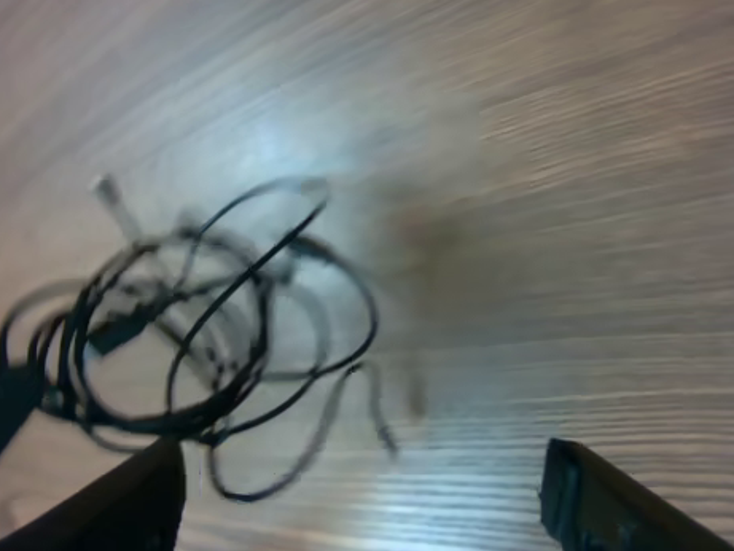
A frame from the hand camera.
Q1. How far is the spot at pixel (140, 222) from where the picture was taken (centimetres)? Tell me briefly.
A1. It's about 44.3 centimetres away.

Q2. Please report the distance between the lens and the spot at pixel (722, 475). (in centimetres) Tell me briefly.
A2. The camera is 26.2 centimetres from the spot at pixel (722, 475).

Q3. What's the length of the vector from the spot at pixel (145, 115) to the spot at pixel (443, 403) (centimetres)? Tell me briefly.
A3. About 32.2 centimetres apart.

